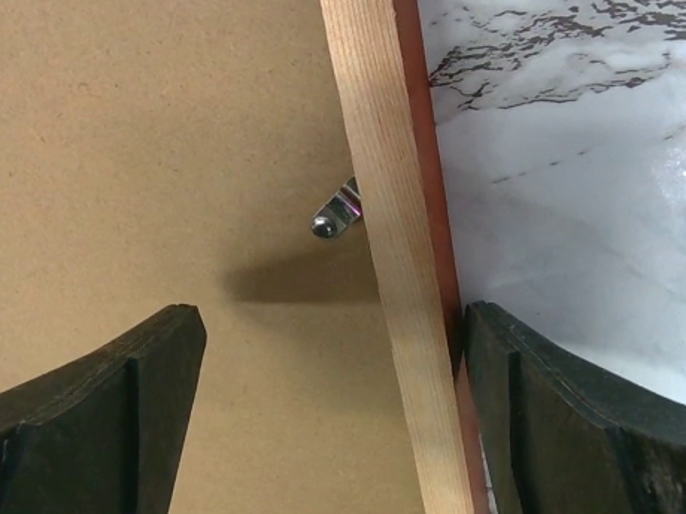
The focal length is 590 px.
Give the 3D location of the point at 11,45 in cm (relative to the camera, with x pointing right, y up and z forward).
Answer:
(-9.0, 5.8, 15.8)

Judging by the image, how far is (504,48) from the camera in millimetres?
119

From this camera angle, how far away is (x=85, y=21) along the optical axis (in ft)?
0.480

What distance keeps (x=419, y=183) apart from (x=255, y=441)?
0.398ft

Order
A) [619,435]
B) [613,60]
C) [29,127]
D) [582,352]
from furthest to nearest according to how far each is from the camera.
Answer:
[29,127]
[582,352]
[613,60]
[619,435]

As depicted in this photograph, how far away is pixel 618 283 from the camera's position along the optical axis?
13.5cm

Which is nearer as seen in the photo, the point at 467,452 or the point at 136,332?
the point at 136,332

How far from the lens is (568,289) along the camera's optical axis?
14.0 centimetres

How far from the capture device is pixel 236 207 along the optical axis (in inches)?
6.22

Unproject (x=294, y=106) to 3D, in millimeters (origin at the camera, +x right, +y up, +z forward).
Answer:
(-11, 36, 138)

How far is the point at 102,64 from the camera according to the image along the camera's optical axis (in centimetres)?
15.1

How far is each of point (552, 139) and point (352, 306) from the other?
0.068 metres

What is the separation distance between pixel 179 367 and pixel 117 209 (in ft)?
0.207

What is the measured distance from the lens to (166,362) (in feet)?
0.405

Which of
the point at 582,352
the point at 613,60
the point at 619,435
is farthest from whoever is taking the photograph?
the point at 582,352

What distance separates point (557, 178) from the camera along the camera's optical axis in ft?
0.420

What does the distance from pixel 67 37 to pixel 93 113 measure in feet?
0.066

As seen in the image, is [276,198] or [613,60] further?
[276,198]

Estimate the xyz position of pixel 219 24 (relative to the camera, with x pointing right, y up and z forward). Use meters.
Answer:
(-0.028, 0.053, 0.133)

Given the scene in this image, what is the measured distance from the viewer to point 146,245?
0.175 m

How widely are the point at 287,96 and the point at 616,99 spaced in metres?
0.072

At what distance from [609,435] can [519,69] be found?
7.9 centimetres
